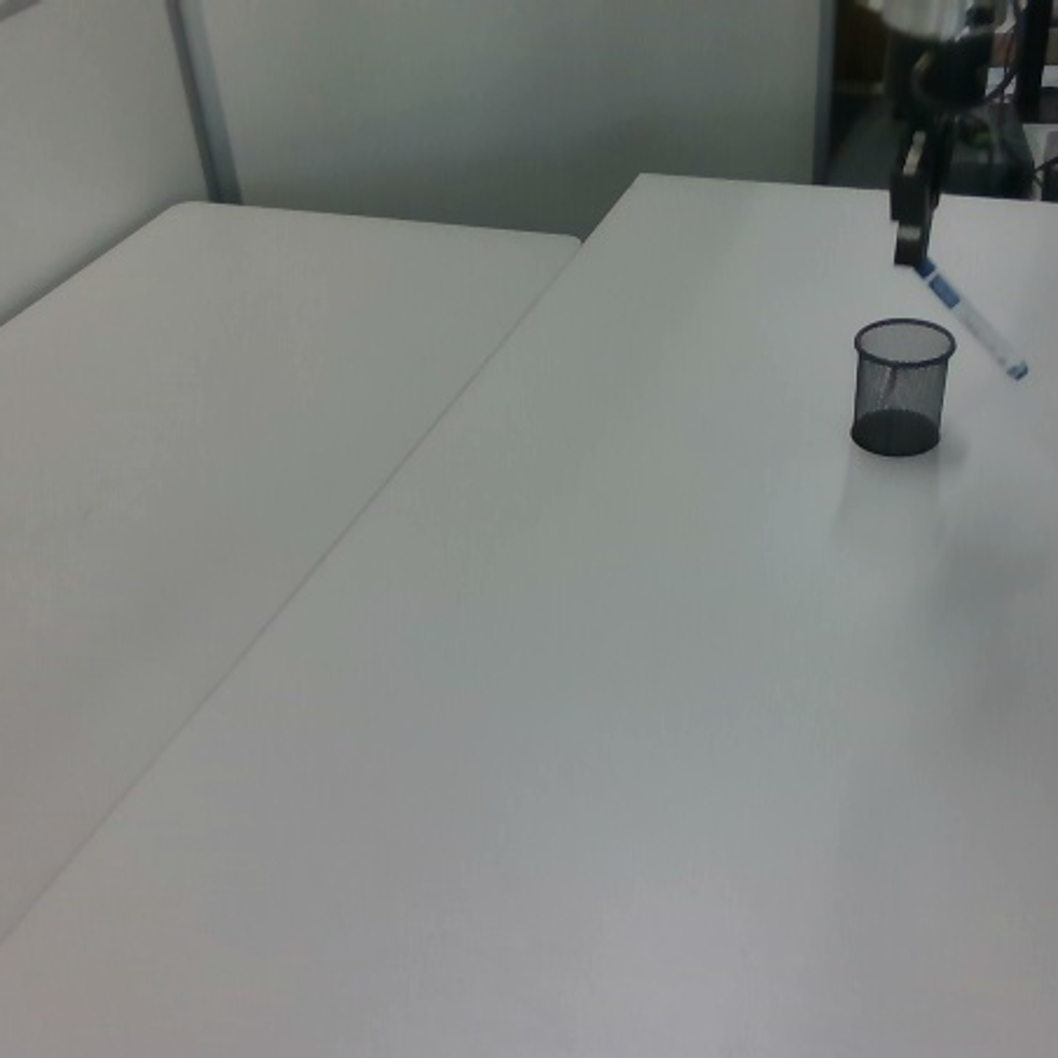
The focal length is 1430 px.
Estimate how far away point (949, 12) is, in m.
0.983
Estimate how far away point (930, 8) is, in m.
0.985
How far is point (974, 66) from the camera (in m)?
1.016
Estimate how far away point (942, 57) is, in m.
1.007
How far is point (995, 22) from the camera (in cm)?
99.7
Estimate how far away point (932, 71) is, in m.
1.014
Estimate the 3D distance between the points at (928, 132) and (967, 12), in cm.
8.6
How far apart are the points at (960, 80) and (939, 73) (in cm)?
1.7
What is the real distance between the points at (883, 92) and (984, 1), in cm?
9.7
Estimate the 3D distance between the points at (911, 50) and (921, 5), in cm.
3.4
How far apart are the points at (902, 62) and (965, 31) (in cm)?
4.9
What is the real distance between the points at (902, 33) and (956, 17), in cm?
5.1
